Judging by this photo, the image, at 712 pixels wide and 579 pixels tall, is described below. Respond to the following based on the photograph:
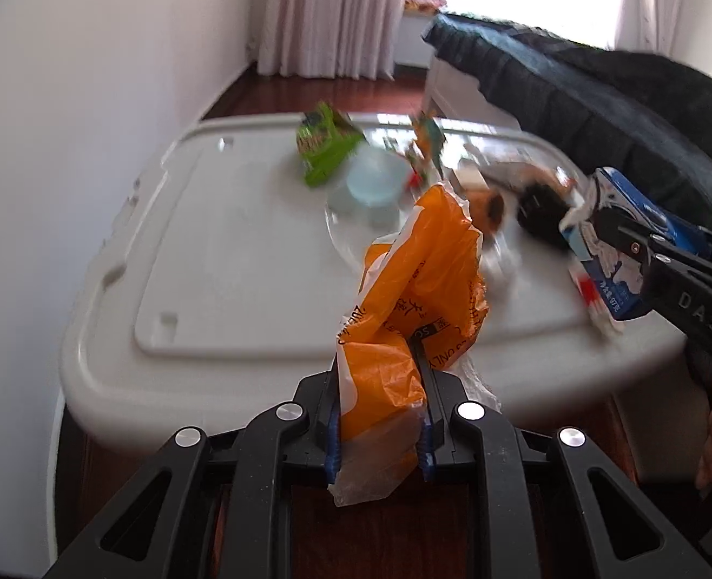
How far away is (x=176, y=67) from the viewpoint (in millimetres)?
754

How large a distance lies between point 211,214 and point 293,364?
186 mm

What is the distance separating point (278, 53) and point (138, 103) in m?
1.292

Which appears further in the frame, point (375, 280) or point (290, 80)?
point (290, 80)

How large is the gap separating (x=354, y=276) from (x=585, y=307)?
0.730 ft

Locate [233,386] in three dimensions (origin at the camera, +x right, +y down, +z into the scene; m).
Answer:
(-0.081, 0.064, 0.204)

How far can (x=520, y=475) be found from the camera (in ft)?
0.180

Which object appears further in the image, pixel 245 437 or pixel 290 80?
pixel 290 80

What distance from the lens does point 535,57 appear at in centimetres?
54.8

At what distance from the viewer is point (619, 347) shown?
0.233m

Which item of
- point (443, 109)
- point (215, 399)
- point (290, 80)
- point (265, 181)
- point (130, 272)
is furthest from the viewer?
point (290, 80)

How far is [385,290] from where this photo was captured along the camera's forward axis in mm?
103

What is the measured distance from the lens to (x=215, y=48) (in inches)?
40.29

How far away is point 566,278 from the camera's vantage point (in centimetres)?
28.8

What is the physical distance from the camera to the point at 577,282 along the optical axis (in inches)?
11.01

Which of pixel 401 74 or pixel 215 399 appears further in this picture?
pixel 401 74

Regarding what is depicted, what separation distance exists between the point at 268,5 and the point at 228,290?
1.891 meters

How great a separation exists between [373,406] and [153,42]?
3.308 ft

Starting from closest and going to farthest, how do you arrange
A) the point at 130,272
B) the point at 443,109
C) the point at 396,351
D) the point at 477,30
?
the point at 396,351 < the point at 130,272 < the point at 477,30 < the point at 443,109

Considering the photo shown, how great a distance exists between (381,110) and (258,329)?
4.858 ft

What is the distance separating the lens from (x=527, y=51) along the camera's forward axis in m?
0.576

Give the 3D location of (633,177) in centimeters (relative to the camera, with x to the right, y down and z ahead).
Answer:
(40.8, -16.1, 34.5)

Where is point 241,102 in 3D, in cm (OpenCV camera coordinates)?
(-59.2, -92.1, 140.5)
